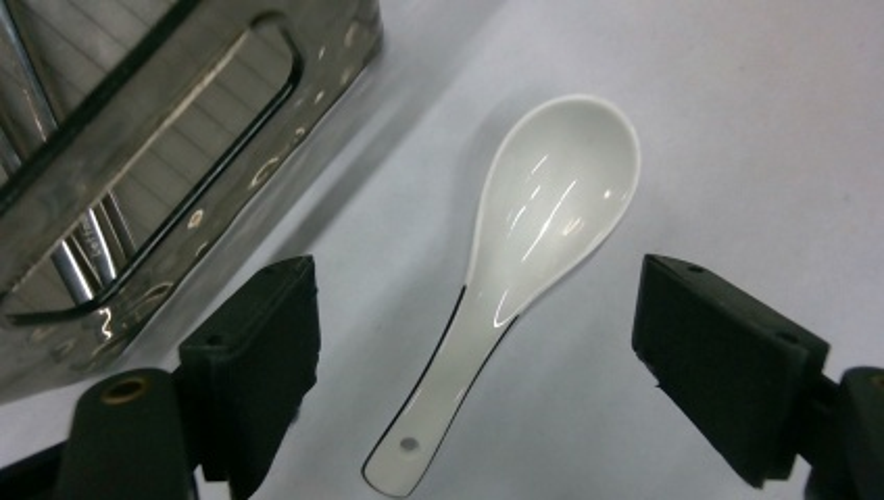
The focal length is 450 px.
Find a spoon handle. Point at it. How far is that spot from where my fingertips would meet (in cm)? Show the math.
Where the fingertips would meet: at (483, 275), depth ≈ 11.2 cm
Spoon handle: at (403, 453), depth ≈ 14.2 cm
Forward = object depth − fingertip depth = 14.2 − 11.2 = 3.0 cm
Right of the fingertips ≈ -2.2 cm
Down from the fingertips ≈ 5.8 cm
Total distance = √(forward² + right² + down²) = √(3.0² + (-2.2)² + 5.8²) = 6.9 cm
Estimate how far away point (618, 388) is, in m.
0.145
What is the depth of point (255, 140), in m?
0.118
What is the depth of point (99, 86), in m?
0.072
